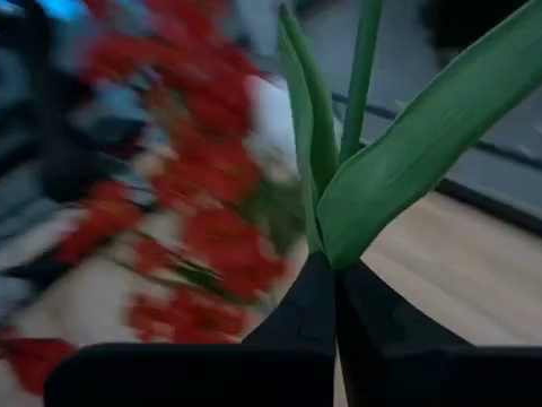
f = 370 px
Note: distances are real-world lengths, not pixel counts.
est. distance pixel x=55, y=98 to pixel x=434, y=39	2.26 m.
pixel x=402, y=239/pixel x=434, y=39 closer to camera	Pixel x=402, y=239.
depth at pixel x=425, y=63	2.25 m.
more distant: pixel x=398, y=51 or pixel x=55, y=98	Pixel x=398, y=51.
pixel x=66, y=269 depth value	0.63 m.
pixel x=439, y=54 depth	2.26 m.
